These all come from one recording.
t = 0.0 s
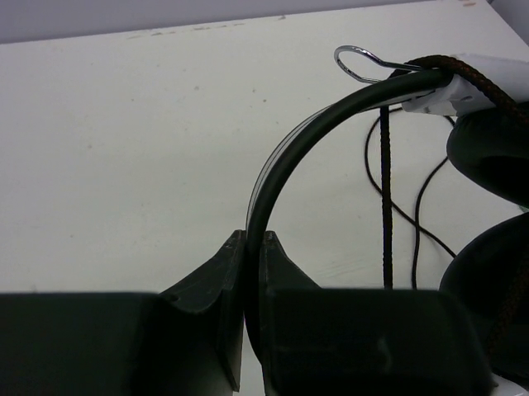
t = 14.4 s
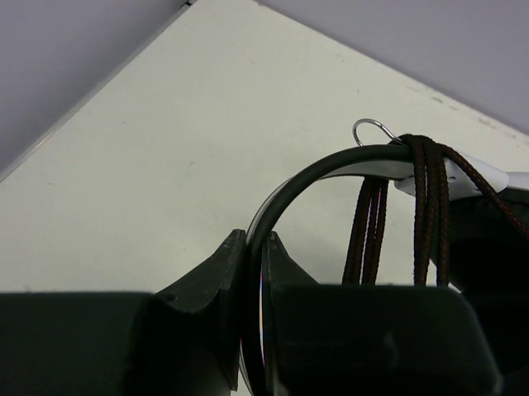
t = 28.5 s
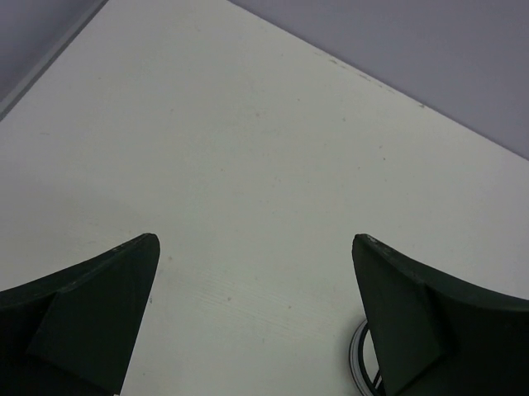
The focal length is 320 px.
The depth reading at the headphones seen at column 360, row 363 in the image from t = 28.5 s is 43.0 cm.
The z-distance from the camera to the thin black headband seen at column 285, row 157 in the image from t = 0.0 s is 12.0 cm.
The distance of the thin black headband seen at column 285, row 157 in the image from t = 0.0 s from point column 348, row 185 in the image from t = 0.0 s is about 33.5 cm.
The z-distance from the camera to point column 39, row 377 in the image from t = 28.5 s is 7.4 cm.
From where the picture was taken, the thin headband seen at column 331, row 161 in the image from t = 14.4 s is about 13.9 cm away.
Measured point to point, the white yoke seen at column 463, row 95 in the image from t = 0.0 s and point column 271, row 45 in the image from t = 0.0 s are 50.6 cm apart.
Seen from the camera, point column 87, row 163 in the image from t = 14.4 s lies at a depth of 41.2 cm.
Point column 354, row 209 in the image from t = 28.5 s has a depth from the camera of 53.2 cm.
